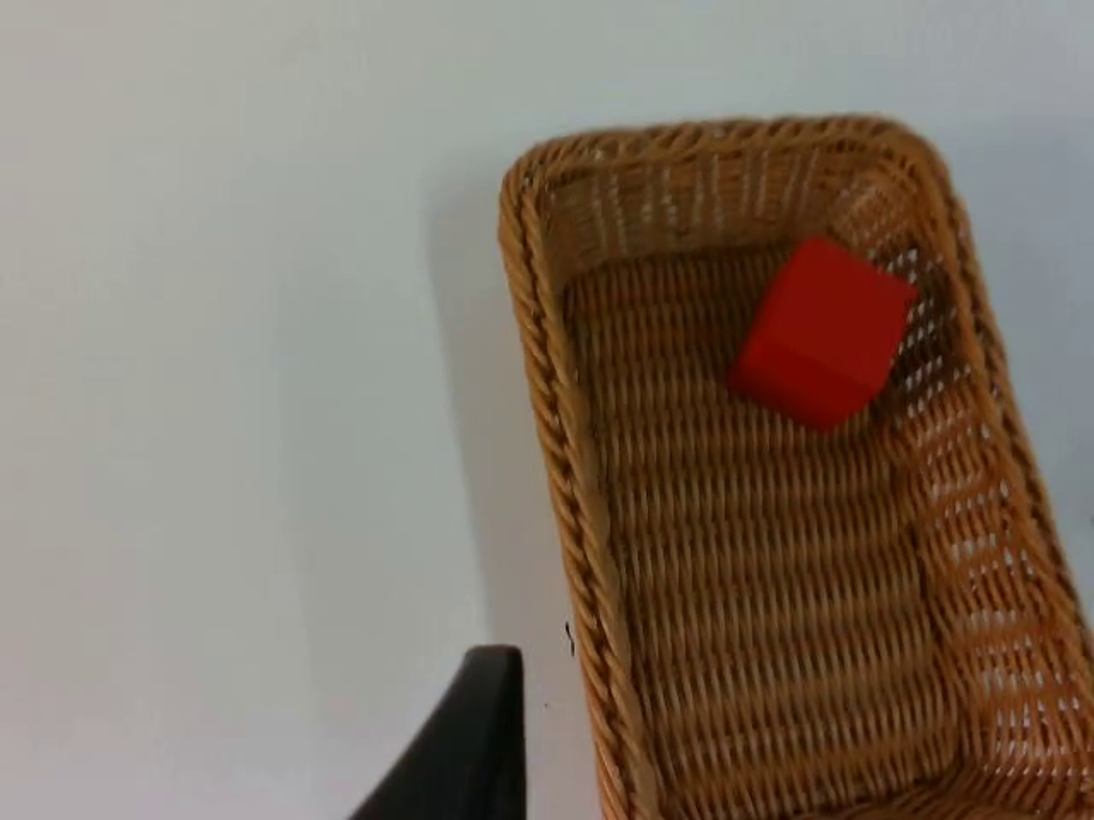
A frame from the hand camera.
> For a person standing where the camera is and facing the same way, which hand, left or right, is farther from the cube @ (823, 342)?
Options: left | right
left
> For the shortest reach from an image edge to the basket @ (829, 622), should the arm enter from the right or left edge?
Options: right | left
right
